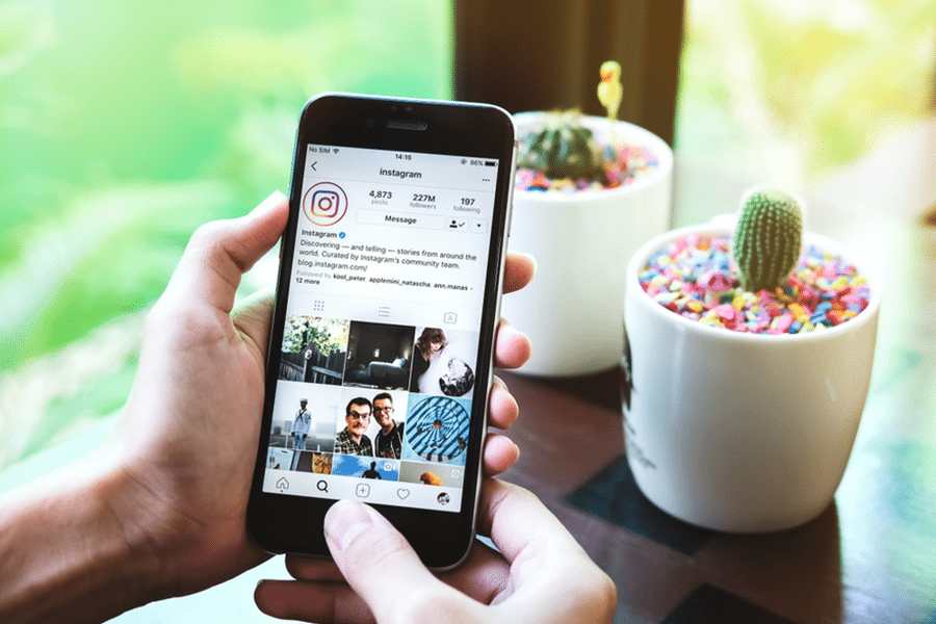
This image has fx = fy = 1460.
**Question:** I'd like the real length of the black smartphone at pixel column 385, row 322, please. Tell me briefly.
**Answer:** I'd put the black smartphone at pixel column 385, row 322 at 14.5 cm.

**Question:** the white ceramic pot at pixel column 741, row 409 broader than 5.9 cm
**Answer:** Yes

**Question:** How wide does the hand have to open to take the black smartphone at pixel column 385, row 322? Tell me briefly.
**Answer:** Roughly 6.9 cm.

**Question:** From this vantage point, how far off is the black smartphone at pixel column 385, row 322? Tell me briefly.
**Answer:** It's 46.2 cm away.

